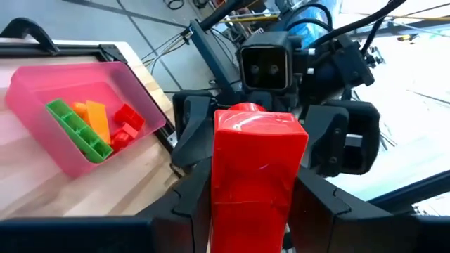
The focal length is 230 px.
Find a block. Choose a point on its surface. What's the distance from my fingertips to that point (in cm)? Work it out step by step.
Where the fingertips would meet: at (248, 168), depth ≈ 11.0 cm
Block: at (253, 169), depth ≈ 7.8 cm
Ahead = object depth - fingertip depth = 7.8 - 11.0 = -3.2 cm
Right of the fingertips ≈ -0.1 cm
Down from the fingertips ≈ -0.5 cm
Distance = sqrt(ahead^2 + right^2 + down^2) = sqrt((-3.2)^2 + (-0.1)^2 + (-0.5)^2) = 3.2 cm
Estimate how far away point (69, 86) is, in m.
0.466
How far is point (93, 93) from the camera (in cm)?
51.4
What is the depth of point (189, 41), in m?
1.139
